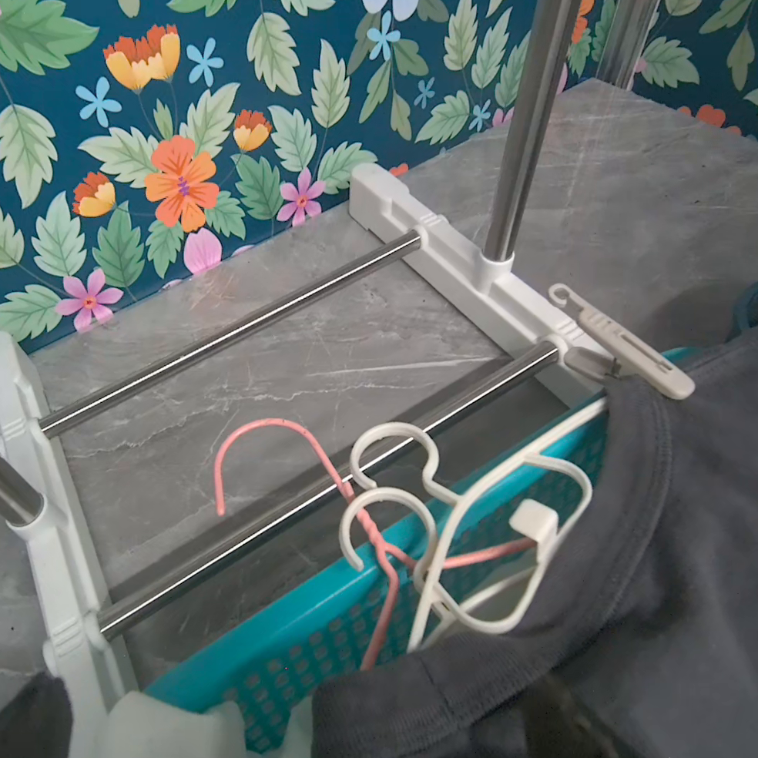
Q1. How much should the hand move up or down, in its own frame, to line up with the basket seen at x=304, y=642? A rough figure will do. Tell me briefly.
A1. Shift 0.10 m down.

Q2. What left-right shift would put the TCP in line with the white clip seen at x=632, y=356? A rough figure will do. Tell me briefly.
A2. About 0.16 m to the right.

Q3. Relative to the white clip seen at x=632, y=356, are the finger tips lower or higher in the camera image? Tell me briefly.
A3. In the camera image, the finger tips appear lower than the white clip seen at x=632, y=356.

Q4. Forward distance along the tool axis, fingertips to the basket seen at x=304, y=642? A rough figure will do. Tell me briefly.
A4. 0.10 m.

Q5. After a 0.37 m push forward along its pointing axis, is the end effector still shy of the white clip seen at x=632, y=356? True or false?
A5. false

